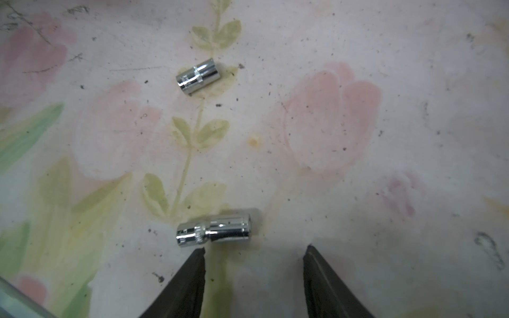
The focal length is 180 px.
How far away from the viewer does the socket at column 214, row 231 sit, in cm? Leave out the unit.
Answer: 10.1
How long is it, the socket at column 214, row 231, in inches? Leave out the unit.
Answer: 1.7
